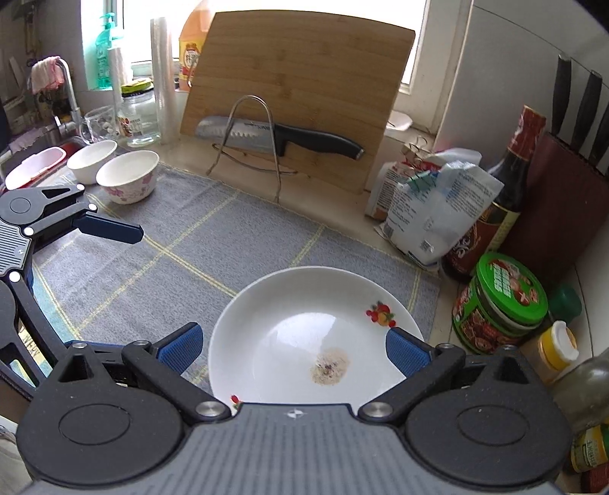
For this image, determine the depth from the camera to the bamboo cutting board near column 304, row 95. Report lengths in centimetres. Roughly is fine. about 35cm
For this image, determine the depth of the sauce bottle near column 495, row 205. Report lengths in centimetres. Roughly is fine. about 26cm
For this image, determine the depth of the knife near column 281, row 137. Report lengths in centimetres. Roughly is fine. about 37cm
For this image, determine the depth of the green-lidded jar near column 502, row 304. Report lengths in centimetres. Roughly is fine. about 22cm
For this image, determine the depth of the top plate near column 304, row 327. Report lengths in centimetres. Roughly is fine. about 27cm
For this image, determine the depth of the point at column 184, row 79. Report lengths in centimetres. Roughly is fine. about 51cm
